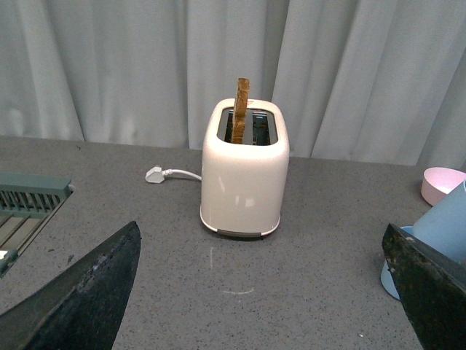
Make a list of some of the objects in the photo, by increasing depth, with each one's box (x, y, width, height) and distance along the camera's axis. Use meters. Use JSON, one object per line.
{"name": "blue cup", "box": [381, 181, 85, 119], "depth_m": 0.331}
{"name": "white toaster", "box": [200, 98, 89, 139], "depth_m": 0.413}
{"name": "green dish rack", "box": [0, 173, 71, 105], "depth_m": 0.592}
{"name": "pink bowl", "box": [421, 167, 45, 39], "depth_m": 0.637}

